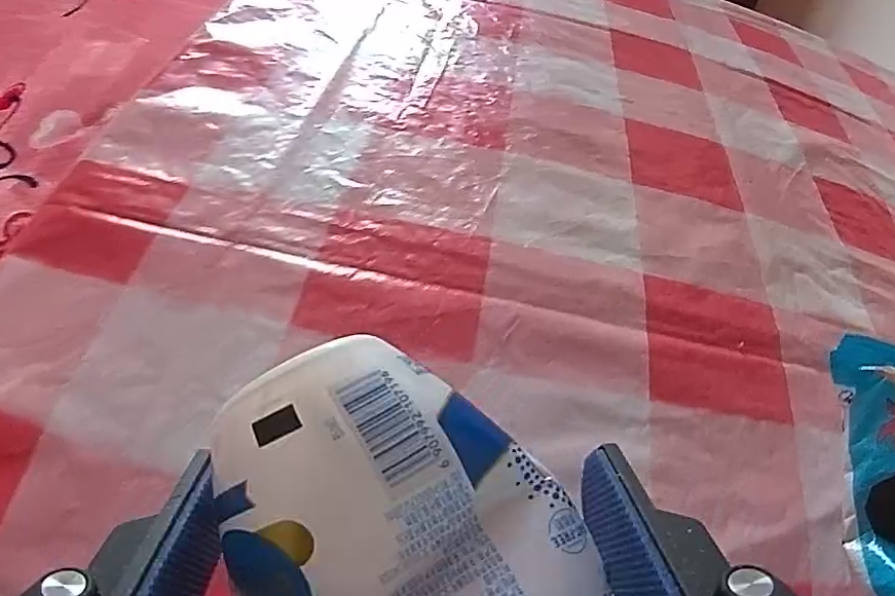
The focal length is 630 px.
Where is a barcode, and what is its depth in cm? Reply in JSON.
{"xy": [392, 426], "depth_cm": 9.7}
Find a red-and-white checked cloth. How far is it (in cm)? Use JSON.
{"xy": [625, 203], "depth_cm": 24.7}
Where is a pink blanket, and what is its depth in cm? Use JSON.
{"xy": [95, 9], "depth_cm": 56.0}
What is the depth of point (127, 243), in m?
0.205
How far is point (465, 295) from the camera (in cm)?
20.5
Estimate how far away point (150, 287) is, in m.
0.194
